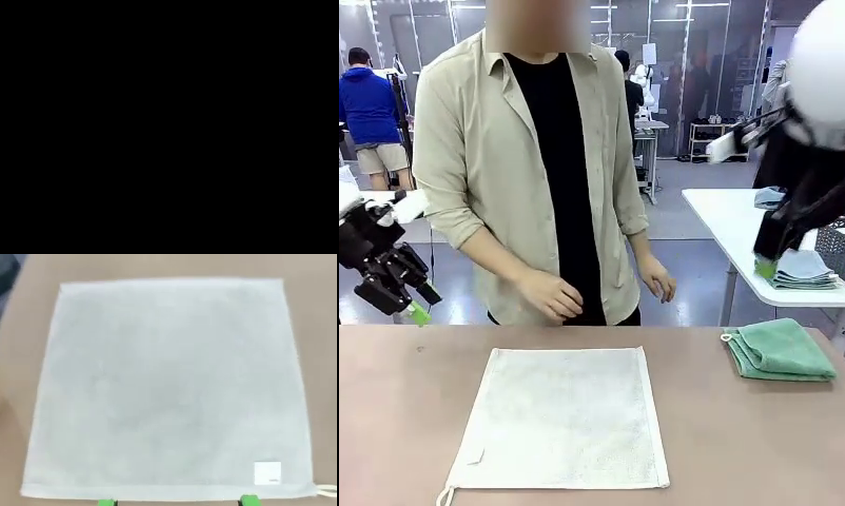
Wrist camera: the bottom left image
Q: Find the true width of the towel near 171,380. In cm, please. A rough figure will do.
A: 36 cm.
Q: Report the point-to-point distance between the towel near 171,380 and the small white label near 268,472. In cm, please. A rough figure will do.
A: 17 cm.
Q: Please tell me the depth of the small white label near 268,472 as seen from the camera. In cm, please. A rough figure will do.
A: 39 cm.
